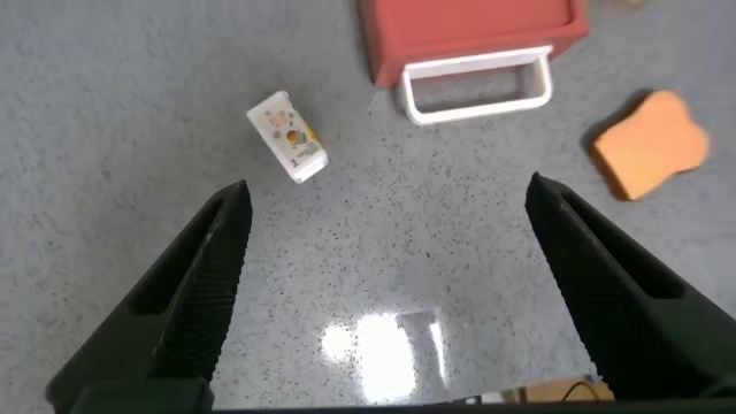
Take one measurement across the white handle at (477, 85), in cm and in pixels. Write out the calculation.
True size ≈ 15.1 cm
Edges: (404, 96), (550, 76)
Size in the image = √((550 - 404)² + (96 - 76)²) = 147 px
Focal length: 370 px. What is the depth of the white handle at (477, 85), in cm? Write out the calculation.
Depth = focal length × true size / size in the image = 370 × 15.1 / 147 = 38.0 cm
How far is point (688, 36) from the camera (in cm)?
43.7
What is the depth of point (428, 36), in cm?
32.9
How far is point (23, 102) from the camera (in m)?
0.367
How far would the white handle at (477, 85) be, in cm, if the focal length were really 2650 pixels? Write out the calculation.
Depth = focal length × true size / size in the image = 2650 × 15.1 / 147 = 272.2 cm
